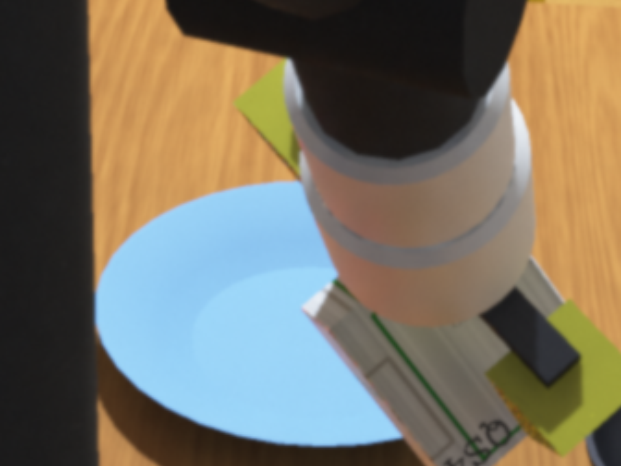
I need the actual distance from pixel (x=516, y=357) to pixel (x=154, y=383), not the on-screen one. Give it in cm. 26.8 cm
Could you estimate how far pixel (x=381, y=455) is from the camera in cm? 76.4 cm
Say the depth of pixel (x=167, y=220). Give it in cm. 85.6 cm
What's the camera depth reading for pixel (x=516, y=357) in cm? 52.7 cm
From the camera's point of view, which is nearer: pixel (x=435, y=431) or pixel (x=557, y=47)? pixel (x=435, y=431)
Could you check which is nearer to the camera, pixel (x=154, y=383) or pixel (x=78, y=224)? pixel (x=78, y=224)
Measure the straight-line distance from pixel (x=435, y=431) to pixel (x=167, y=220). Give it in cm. 25.9 cm
